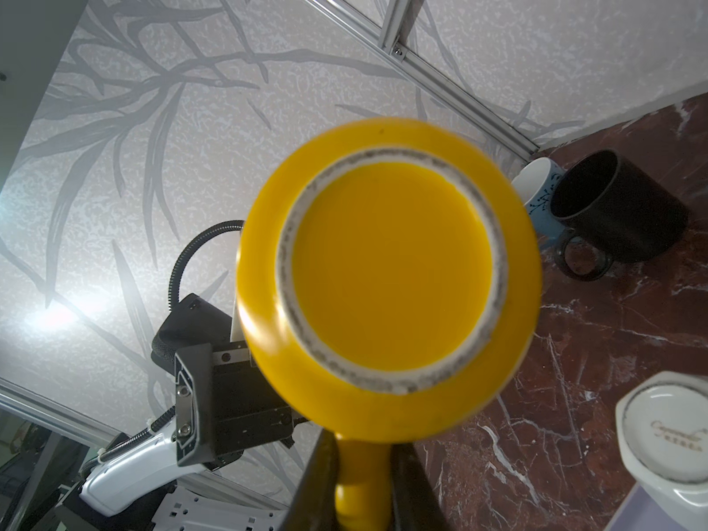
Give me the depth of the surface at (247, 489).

758 mm

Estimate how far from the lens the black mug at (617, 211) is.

294 mm

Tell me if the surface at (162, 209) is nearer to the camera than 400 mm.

No

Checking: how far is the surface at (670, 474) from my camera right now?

143 mm

